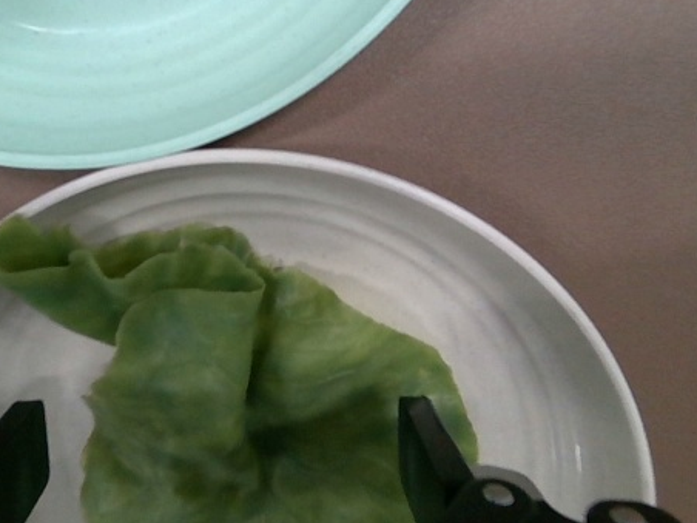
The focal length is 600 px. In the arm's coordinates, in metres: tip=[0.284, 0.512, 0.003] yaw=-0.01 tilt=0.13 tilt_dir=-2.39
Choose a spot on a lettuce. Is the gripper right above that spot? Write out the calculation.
Lettuce: pixel (230, 386)
Spot straight below the gripper: (224, 406)
Offset right in the picture ≈ 0.004 m
Offset up in the picture ≈ 0.018 m
Picture right, in the arm's axes = (cos(yaw), sin(yaw)) = (cos(-0.01), sin(-0.01)) = (1.000, -0.010)
Picture up, in the arm's axes = (-sin(yaw), cos(yaw)) = (0.010, 1.000)
Move = offset right × picture right + offset up × picture up = 0.004 × (1.000, -0.010) + 0.018 × (0.010, 1.000) = (0.004, 0.018) m
Goal = tip + move = (0.284, 0.512) + (0.004, 0.018) = (0.288, 0.530) m
Distance to move = √(0.004² + 0.018²) = 0.018 m
Lined up (within 0.02 m)? 0.018 < 0.02, so yes
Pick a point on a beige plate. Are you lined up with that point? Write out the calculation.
Beige plate: pixel (538, 326)
Spot straight below the gripper: (224, 406)
Offset right in the picture ≈ 0.077 m
Offset up in the picture ≈ 0.032 m
Picture right, in the arm's axes = (cos(yaw), sin(yaw)) = (cos(-0.01), sin(-0.01)) = (1.000, -0.010)
Picture up, in the arm's axes = (-sin(yaw), cos(yaw)) = (0.010, 1.000)
Move = offset right × picture right + offset up × picture up = 0.077 × (1.000, -0.010) + 0.032 × (0.010, 1.000) = (0.077, 0.031) m
Goal = tip + move = (0.284, 0.512) + (0.077, 0.031) = (0.361, 0.543) m
Distance to move = √(0.077² + 0.031²) = 0.083 m
Lined up (within 0.02 m)? 0.083 ≥ 0.02, so no
